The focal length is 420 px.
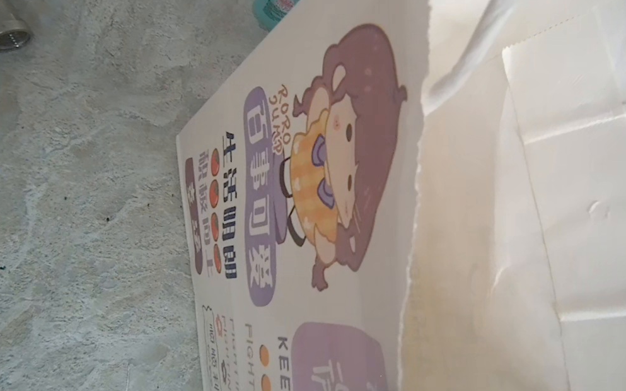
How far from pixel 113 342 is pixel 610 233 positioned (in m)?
0.297

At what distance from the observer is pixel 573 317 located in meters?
0.185

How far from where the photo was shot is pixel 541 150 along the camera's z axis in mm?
196

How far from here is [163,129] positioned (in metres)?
0.337

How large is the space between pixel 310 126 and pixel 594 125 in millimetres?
134

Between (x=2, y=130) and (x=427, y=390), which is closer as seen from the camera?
(x=427, y=390)

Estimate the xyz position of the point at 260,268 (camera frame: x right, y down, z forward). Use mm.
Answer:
(-21, 29, 194)

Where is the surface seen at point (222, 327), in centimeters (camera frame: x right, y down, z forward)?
(-4.8, 6.9, 25.7)

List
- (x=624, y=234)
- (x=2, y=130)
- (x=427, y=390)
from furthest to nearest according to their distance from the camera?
1. (x=2, y=130)
2. (x=427, y=390)
3. (x=624, y=234)

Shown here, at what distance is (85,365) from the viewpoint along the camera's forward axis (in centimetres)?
29.4

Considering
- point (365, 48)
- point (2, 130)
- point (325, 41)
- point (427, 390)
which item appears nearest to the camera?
point (365, 48)

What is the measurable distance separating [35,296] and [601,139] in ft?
1.067

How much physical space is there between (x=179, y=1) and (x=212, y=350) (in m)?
0.252

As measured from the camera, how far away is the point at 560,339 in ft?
0.621

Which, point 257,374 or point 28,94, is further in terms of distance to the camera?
point 28,94

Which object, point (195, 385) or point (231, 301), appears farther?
point (195, 385)

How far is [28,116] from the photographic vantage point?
11.92 inches

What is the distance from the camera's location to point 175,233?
32.7cm

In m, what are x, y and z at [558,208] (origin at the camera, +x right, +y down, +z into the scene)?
(0.122, 0.007, 0.192)

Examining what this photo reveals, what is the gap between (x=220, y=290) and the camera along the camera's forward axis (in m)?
0.254

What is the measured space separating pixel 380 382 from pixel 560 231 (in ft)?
0.454

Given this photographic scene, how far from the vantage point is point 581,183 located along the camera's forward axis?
0.597ft

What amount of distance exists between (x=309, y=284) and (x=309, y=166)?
38 millimetres
